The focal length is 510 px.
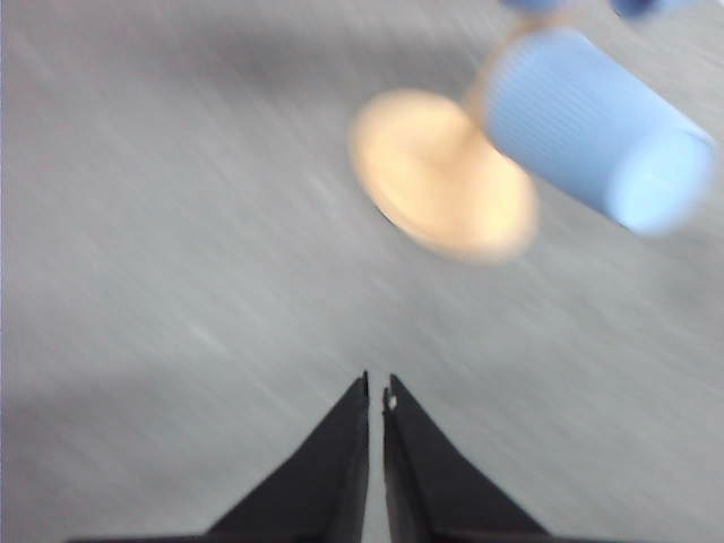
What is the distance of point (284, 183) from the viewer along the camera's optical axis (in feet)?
1.254

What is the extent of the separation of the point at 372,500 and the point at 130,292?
0.606ft

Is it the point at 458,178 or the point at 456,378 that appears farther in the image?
the point at 458,178

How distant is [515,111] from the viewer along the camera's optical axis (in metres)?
0.292

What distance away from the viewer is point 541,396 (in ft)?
1.174

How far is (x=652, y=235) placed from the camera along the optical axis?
48.8cm

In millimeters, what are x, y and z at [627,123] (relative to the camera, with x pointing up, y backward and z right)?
(72, -252, 122)

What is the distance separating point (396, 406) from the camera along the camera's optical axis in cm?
11.0

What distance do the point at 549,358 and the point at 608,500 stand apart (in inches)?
3.85

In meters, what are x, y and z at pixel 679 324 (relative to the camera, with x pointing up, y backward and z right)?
(-0.045, -0.438, 0.256)

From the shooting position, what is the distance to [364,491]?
11.3 centimetres

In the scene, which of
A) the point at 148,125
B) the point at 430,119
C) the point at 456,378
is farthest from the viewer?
the point at 430,119

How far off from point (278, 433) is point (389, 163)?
0.224 metres

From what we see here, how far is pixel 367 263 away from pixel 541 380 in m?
0.149

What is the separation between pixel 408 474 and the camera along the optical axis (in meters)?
0.084

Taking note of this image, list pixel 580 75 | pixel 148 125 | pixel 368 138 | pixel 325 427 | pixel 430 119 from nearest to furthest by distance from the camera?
pixel 325 427, pixel 580 75, pixel 148 125, pixel 368 138, pixel 430 119

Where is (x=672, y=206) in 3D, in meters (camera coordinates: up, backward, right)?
(0.033, -0.267, 0.153)

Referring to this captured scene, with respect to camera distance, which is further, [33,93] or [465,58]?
[465,58]

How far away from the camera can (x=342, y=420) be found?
10.2 cm

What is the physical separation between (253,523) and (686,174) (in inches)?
10.48

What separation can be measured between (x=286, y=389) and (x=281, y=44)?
0.312 meters

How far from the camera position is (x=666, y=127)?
243 mm

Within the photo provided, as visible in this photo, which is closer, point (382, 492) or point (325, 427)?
point (325, 427)
